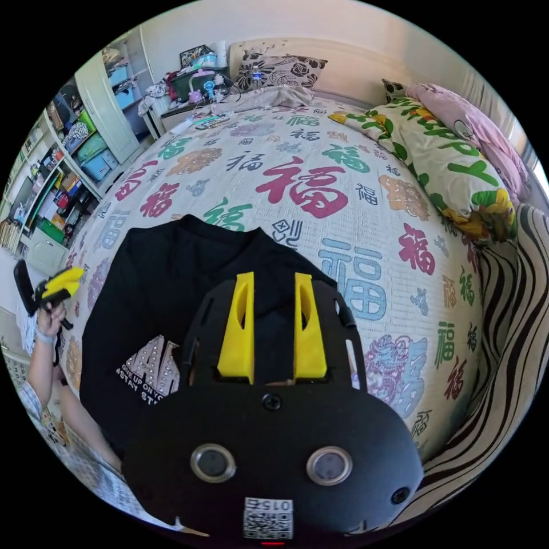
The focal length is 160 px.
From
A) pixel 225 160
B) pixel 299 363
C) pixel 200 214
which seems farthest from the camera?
pixel 225 160

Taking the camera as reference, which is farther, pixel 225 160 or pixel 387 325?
pixel 225 160

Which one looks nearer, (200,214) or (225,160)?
(200,214)

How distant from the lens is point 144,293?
0.771 ft

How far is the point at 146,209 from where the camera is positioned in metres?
0.31

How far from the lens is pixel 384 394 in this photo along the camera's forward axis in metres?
0.18

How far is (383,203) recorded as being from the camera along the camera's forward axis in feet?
0.98

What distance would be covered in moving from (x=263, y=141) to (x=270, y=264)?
42.8 cm

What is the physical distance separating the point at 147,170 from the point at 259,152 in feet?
1.36

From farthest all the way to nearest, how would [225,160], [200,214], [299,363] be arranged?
1. [225,160]
2. [200,214]
3. [299,363]

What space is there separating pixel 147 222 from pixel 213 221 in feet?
0.62

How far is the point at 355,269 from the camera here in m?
0.24

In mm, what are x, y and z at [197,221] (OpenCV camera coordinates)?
(-145, -107, 267)

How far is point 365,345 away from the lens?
8.03 inches

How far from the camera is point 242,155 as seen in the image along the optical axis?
357 millimetres

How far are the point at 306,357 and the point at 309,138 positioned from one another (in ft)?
1.95

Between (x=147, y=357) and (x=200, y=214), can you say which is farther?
(x=200, y=214)

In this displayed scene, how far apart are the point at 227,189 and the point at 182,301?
0.24 m

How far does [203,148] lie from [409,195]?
65.0cm

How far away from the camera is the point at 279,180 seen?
310mm

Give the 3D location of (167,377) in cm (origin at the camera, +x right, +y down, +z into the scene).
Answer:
(-16.9, 15.6, 19.1)

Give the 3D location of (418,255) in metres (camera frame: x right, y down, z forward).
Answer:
(0.300, -0.049, 0.254)

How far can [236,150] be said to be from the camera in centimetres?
37.4
